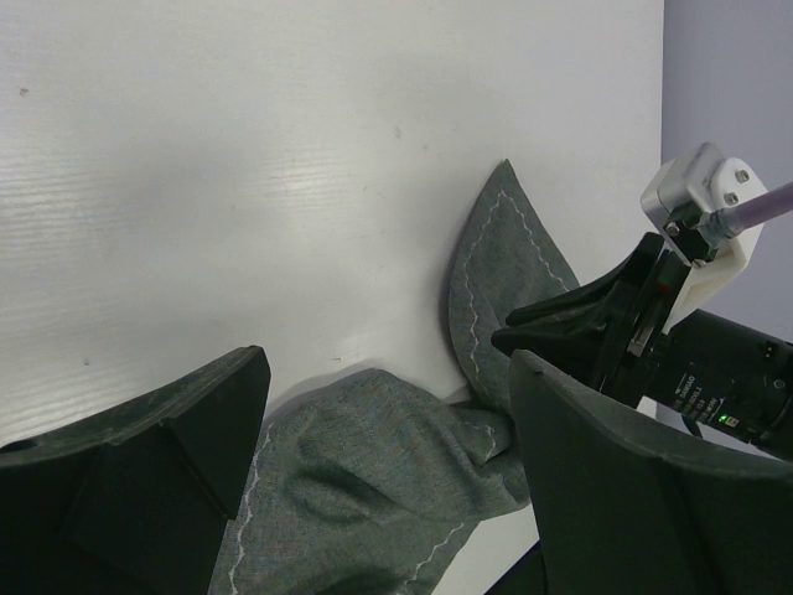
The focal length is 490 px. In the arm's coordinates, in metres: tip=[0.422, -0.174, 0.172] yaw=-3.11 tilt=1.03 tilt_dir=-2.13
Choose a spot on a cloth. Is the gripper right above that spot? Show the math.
Cloth: at (376, 477)
Going straight down, the gripper lands at: (196, 308)
Error right in the image ≈ 0.108 m
Error up in the image ≈ -0.121 m
Image right, in the arm's axes = (cos(yaw), sin(yaw)) = (cos(-3.11), sin(-3.11)) = (-1.000, -0.032)
Image up, in the arm's axes = (-sin(yaw), cos(yaw)) = (0.032, -1.000)
Move = error right * image right + error up * image up = 0.108 * (-1.000, -0.032) + (-0.121) * (0.032, -1.000) = (-0.112, 0.118) m
New position = tip + move = (0.422, -0.174) + (-0.112, 0.118) = (0.310, -0.056) m
Distance to move = sqrt((-0.112)^2 + 0.118^2) = 0.163 m
Lined up (within 0.02 m)? 0.163 >= 0.02, so no
